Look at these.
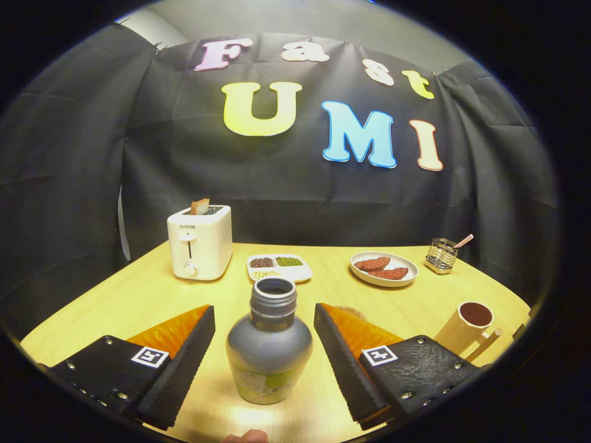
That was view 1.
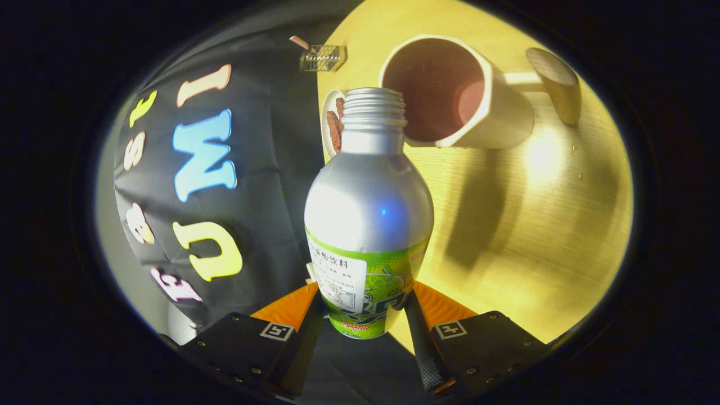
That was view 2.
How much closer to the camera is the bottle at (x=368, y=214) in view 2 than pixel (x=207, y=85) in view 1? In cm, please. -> 54.9 cm
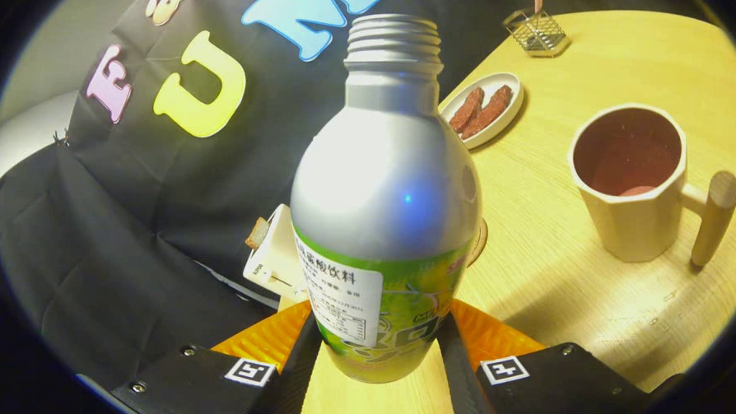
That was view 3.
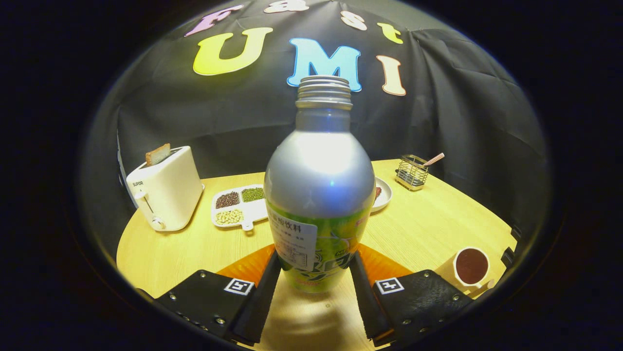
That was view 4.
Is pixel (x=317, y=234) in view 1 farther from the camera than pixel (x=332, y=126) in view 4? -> yes
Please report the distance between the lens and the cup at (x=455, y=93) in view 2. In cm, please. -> 13.9 cm
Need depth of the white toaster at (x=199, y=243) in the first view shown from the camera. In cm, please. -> 35.9 cm
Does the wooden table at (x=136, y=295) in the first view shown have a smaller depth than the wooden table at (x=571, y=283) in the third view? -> no
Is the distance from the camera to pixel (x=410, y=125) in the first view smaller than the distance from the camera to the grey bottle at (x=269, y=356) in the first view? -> no
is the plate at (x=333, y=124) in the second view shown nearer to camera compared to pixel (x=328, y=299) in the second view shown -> no
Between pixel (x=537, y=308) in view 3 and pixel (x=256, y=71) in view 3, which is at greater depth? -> pixel (x=256, y=71) in view 3
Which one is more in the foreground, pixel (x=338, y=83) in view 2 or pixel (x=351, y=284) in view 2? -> pixel (x=351, y=284) in view 2
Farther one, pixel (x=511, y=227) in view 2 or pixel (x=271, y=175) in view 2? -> pixel (x=271, y=175) in view 2
